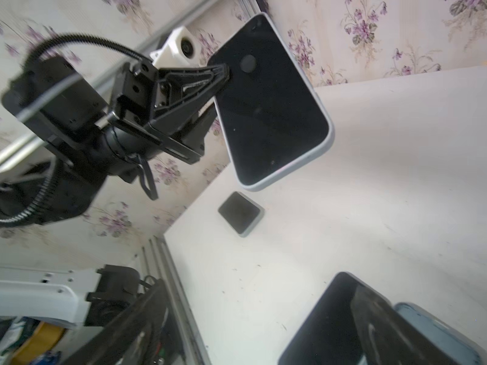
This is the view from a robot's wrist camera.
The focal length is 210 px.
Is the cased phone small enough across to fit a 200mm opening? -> yes
